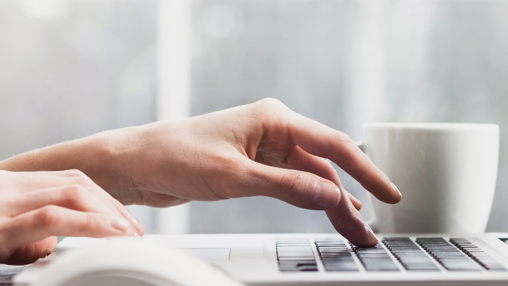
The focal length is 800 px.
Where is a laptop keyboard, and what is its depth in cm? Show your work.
Position in the image: (384, 256)
Edges: (276, 254), (504, 269)
Apparent size = √((504 − 276)² + (269 − 254)²) = 228 px
Actual size ≈ 10.1 cm
Depth = focal length × actual size ÷ apparent size = 800 × 10.1 ÷ 228 = 35.4 cm
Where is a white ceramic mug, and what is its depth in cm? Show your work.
Position in the image: (435, 175)
Edges: (370, 158), (496, 181)
Apparent size = √((496 − 370)² + (181 − 158)²) = 128 px
Actual size ≈ 8.1 cm
Depth = focal length × actual size ÷ apparent size = 800 × 8.1 ÷ 128 = 50.6 cm
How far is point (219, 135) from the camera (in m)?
0.449
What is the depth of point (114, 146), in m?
0.473
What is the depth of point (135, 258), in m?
0.266
